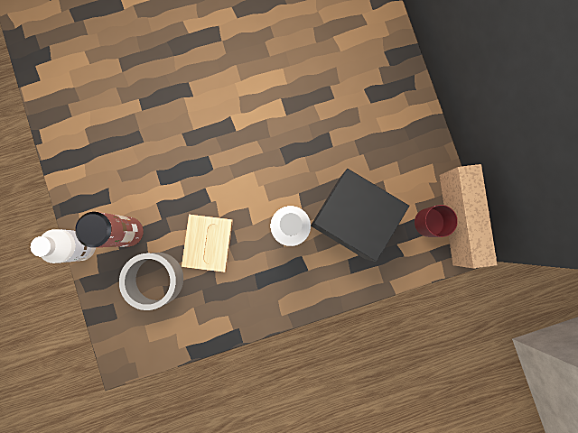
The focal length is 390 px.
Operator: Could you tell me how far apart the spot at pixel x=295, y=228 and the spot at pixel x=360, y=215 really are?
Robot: 143 mm
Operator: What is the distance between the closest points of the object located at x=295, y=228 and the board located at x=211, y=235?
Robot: 75 mm
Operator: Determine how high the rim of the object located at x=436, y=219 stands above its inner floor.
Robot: 54 mm
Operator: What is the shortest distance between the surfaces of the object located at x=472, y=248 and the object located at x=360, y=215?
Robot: 92 mm
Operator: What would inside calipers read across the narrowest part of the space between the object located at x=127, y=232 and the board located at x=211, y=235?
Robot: 79 mm
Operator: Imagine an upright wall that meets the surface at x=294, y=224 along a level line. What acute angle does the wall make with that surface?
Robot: 90 deg
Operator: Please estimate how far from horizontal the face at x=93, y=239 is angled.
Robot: 1 deg
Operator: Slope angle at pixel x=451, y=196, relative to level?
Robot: 90 deg
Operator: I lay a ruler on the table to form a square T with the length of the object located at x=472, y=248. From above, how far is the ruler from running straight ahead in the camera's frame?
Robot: 83 deg
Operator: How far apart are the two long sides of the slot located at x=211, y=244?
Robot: 22 mm
